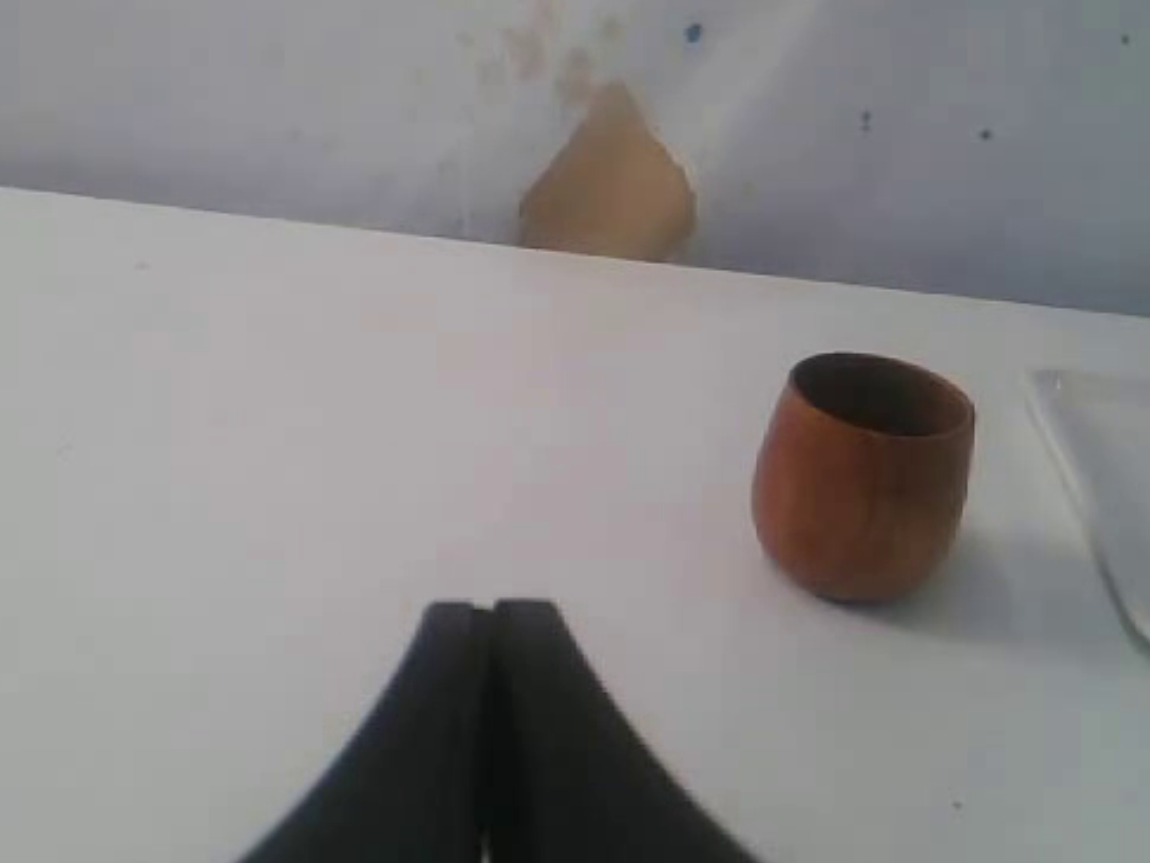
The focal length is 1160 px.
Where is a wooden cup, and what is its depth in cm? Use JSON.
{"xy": [861, 480], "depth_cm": 33.6}
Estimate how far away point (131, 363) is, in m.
0.478
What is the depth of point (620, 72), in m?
0.592
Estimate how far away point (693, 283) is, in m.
0.605
